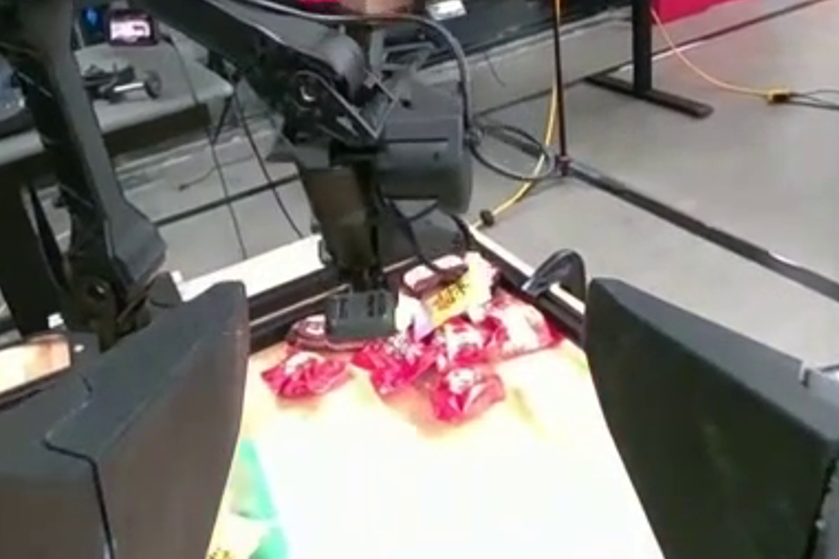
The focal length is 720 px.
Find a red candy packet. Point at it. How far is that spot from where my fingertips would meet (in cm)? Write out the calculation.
Where the fingertips would meet: pixel (428, 307), depth ≈ 10.9 cm
Red candy packet: pixel (309, 375), depth ≈ 65.1 cm
Forward = object depth - fingertip depth = 65.1 - 10.9 = 54.2 cm
Right of the fingertips ≈ -5.6 cm
Down from the fingertips ≈ 15.4 cm
Distance = sqrt(forward^2 + right^2 + down^2) = sqrt(54.2^2 + (-5.6)^2 + 15.4^2) = 56.6 cm
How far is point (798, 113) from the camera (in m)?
2.916
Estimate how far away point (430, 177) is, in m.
0.504
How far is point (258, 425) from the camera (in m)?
0.624
